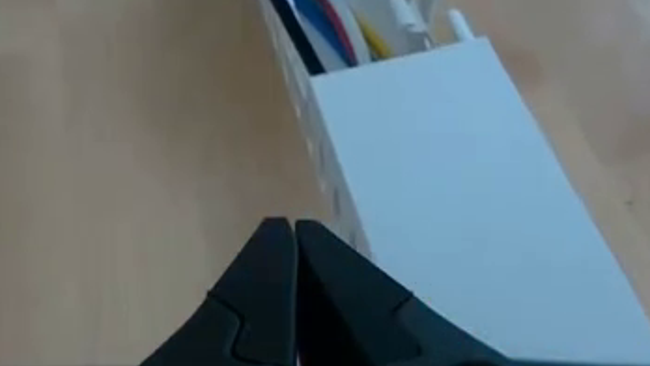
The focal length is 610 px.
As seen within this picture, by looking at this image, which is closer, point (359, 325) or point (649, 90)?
point (359, 325)

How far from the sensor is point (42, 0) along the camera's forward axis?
248 mm

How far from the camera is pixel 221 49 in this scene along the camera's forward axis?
0.775 feet

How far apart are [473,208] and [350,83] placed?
0.05 meters

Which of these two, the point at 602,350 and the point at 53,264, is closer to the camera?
the point at 602,350

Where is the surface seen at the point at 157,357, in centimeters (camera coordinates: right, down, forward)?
(-1.7, 1.8, 6.1)

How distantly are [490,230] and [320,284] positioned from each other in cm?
7.6

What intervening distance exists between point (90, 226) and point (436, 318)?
158 mm

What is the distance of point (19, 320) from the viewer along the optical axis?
185mm

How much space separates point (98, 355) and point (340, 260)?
125mm

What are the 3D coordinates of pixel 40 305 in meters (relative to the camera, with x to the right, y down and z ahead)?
(-0.092, 0.040, 0.188)

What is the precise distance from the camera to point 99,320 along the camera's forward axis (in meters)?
0.19

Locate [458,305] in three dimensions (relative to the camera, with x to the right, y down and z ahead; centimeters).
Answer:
(2.8, 2.6, 13.9)

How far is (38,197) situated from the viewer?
0.673 ft

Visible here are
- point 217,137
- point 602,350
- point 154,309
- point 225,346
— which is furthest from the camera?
point 217,137

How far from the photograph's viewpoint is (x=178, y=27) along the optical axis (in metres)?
0.24

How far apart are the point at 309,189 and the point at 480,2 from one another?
10.7 cm

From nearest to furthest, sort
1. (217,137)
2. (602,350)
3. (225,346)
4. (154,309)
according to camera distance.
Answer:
(225,346) → (602,350) → (154,309) → (217,137)

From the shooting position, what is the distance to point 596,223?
20.7 centimetres

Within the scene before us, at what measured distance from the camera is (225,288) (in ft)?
0.25

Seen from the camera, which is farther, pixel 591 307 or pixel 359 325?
pixel 591 307

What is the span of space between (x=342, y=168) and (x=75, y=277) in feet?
0.33

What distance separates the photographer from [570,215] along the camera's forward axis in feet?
0.48
